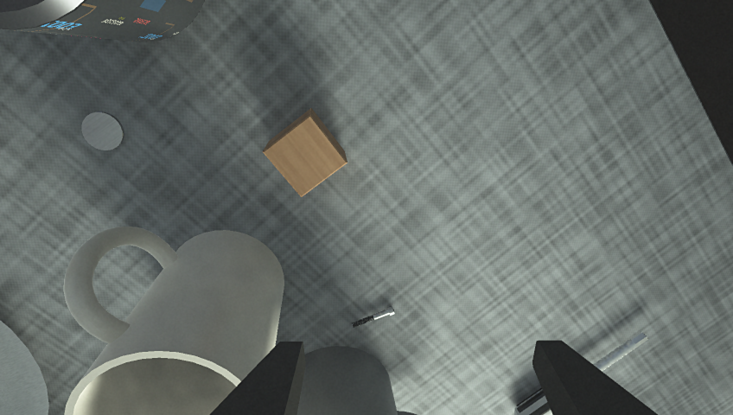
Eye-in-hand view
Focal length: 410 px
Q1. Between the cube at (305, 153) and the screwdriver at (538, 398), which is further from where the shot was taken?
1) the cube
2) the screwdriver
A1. 2

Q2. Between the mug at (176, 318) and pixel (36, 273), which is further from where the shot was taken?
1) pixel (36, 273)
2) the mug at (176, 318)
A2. 1

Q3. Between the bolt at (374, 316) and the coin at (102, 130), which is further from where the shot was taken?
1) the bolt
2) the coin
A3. 1

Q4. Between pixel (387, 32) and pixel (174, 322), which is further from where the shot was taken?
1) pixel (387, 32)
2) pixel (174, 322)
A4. 1

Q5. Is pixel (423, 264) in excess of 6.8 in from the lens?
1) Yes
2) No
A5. 1

